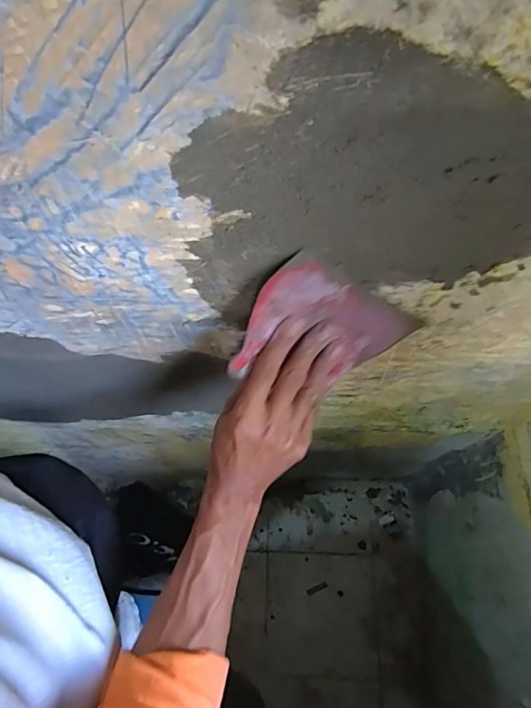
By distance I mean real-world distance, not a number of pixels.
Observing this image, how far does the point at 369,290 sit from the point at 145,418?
0.489m

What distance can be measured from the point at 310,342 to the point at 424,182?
0.563ft

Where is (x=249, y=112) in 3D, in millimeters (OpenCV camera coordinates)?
(-9, -125, 242)

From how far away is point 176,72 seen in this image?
0.223 meters

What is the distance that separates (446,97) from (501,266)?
18.0 centimetres

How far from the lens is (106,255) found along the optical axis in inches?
14.09

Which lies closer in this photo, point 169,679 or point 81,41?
point 81,41

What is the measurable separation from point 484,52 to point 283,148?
10.4cm

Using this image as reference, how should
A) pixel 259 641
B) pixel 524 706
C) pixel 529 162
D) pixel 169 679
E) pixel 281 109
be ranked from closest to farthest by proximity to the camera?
pixel 281 109 → pixel 529 162 → pixel 169 679 → pixel 524 706 → pixel 259 641

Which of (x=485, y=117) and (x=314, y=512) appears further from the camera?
(x=314, y=512)

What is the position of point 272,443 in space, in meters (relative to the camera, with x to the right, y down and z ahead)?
(0.006, 0.081, 0.411)

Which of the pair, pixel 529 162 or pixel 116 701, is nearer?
pixel 529 162

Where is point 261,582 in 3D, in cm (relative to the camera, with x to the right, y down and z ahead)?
(-1.4, 65.4, 130.3)

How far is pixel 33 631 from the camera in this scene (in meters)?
0.369

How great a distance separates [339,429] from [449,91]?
2.157 ft

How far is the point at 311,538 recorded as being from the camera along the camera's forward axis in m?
1.345

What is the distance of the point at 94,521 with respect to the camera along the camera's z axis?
1.598 feet

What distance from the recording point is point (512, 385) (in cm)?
61.5

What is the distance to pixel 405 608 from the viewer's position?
3.960 feet

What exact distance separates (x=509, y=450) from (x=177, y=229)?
715 mm

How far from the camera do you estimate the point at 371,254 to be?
354 mm

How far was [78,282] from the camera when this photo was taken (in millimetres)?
393

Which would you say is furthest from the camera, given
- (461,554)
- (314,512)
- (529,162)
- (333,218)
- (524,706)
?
(314,512)
